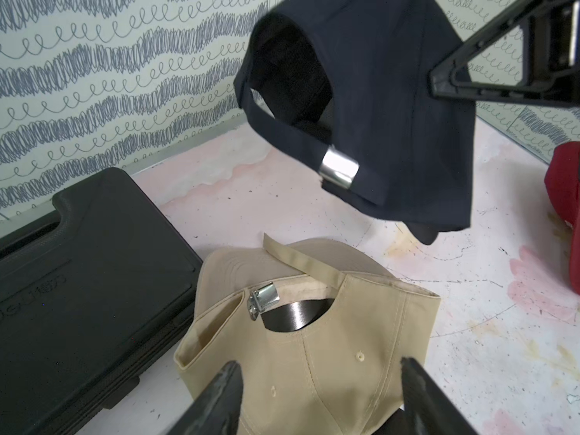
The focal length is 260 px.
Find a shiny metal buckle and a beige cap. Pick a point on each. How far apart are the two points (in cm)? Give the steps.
Shiny metal buckle: at (339, 166), depth ≈ 15.6 cm
Beige cap: at (377, 322), depth ≈ 24.7 cm
Offset in the image plane ≈ 12.6 cm
Depth offset = 24.7 - 15.6 = 9.1 cm
Total distance = √(offset in the image plane² + depth offset²) = √(12.6² + 9.1²) = 15.5 cm
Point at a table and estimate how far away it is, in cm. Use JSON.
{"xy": [479, 343], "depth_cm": 31.7}
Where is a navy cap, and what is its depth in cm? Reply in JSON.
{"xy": [397, 100], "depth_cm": 17.7}
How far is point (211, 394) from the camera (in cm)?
7.7
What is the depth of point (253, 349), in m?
0.212
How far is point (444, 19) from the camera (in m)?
0.169
